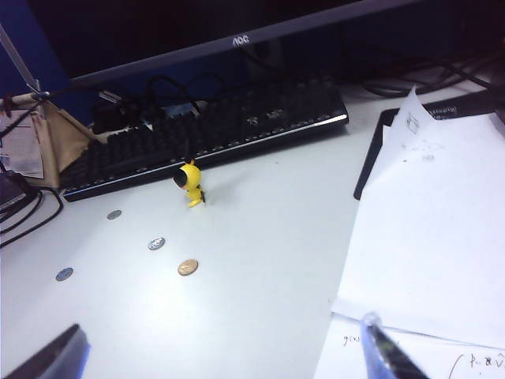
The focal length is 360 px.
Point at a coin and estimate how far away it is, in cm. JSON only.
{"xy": [188, 266], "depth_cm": 34.5}
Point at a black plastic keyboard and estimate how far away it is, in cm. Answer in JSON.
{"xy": [276, 114], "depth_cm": 49.2}
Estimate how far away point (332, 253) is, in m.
0.308
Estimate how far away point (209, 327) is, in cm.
28.0
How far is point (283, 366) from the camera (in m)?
0.237
